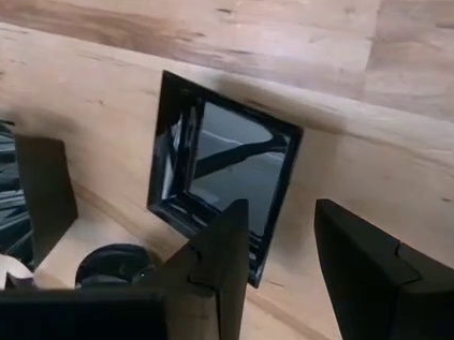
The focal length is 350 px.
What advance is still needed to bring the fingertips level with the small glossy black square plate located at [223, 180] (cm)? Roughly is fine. That'd be 3 centimetres.
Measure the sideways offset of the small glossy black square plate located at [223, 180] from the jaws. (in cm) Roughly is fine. Around 2 centimetres left.
